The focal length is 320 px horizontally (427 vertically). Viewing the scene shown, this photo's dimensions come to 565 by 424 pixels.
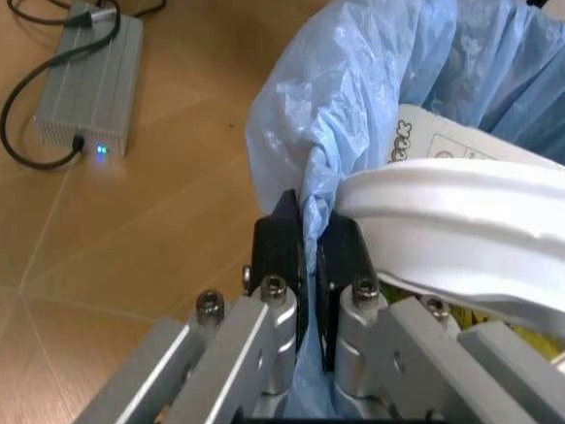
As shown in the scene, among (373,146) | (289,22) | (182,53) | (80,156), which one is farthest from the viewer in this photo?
(289,22)

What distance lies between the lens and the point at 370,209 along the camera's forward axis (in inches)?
3.88

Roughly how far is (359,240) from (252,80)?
2.460ft

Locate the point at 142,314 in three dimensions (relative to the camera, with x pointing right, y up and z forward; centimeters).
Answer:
(-22.0, -12.1, 48.9)

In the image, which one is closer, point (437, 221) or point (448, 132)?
point (437, 221)

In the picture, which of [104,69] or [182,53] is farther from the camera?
[182,53]

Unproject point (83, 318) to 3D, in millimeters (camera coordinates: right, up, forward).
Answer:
(-295, -119, 458)

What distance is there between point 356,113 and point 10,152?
0.605 metres

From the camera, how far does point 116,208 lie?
1.774ft

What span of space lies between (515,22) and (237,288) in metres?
0.488

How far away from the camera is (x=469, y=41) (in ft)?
0.459

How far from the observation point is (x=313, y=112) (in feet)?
0.338

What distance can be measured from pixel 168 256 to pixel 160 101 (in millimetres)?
274

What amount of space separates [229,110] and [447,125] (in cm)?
62.8

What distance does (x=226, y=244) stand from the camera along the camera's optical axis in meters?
0.588

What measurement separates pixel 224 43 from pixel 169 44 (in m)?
0.142

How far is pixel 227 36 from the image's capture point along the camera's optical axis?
82.8cm

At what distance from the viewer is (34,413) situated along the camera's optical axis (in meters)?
0.398

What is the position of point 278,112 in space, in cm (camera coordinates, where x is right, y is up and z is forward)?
(-0.1, 2.7, 11.4)

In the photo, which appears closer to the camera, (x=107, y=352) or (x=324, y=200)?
(x=324, y=200)

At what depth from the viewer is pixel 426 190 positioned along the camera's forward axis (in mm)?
89

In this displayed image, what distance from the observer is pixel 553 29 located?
141 millimetres

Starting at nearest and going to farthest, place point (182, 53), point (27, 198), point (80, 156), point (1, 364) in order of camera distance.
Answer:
point (1, 364), point (27, 198), point (80, 156), point (182, 53)
